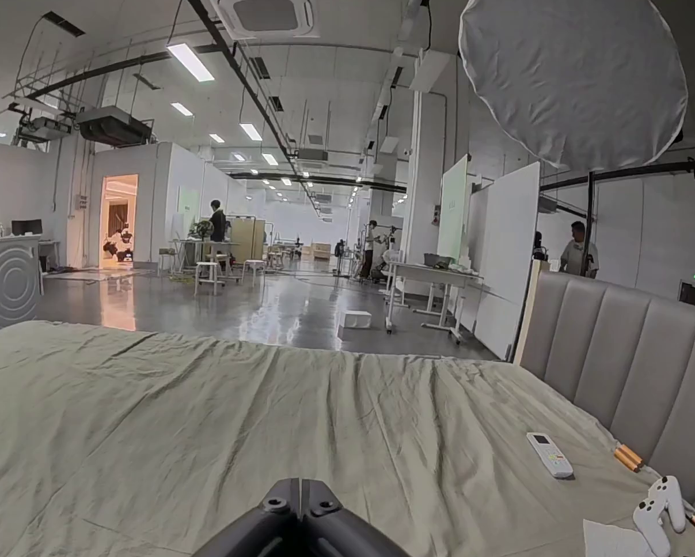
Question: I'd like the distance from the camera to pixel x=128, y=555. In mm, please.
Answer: 194 millimeters.

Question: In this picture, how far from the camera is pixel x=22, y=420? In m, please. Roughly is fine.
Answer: 0.34 meters.

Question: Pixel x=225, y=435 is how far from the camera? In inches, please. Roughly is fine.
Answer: 18 inches.

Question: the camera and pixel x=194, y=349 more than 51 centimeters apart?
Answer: Yes.

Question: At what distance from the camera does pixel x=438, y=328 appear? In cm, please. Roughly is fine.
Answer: 387 centimeters.

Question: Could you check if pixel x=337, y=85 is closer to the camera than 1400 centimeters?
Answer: Yes.

